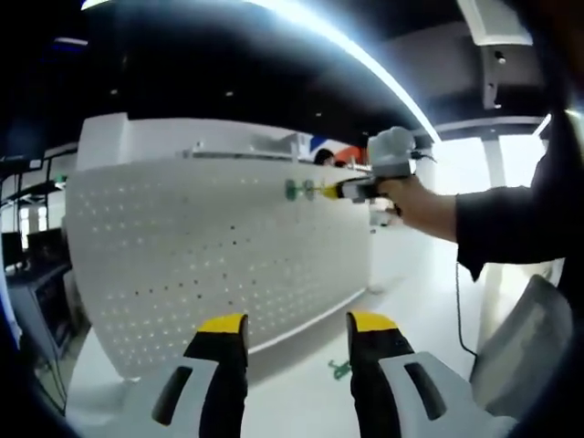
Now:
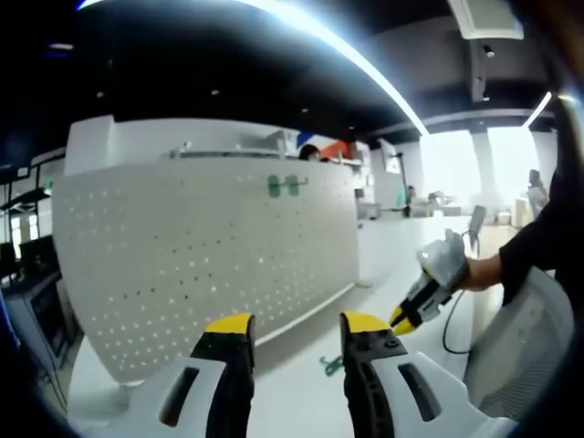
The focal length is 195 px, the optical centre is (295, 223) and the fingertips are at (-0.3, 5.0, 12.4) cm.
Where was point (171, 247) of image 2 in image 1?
[184, 247]
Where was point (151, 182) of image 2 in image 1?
[168, 180]
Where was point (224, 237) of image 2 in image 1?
[239, 239]
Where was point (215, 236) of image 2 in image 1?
[230, 237]
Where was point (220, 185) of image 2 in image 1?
[236, 187]
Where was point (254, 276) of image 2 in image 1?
[268, 278]
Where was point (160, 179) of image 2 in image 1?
[173, 178]
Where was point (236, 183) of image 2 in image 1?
[252, 186]
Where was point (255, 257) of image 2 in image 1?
[270, 260]
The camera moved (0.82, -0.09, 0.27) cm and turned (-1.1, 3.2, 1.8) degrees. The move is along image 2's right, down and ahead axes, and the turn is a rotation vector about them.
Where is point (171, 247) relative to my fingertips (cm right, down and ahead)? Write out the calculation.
Match in image 1: (184, 247)
Lens distortion: too large to triangulate
Estimated depth ~ 24.8 cm
Right of the camera ~ -18.6 cm
Down from the camera ~ 3.7 cm
From the fingertips = (right, down, depth) - fingertips = (-18.6, 3.7, 24.8) - (-0.3, 5.0, 12.4) = (-18.3, -1.3, 12.4) cm
Between the fingers? no
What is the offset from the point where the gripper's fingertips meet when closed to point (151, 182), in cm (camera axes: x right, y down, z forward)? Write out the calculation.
Match in image 1: (168, 180)
Lens distortion: too large to triangulate
Estimated depth ~ 22.6 cm
Right of the camera ~ -21.2 cm
Down from the camera ~ -6.1 cm
From the fingertips = (right, down, depth) - fingertips = (-21.2, -6.1, 22.6) - (-0.3, 5.0, 12.4) = (-20.9, -11.1, 10.2) cm
Between the fingers? no
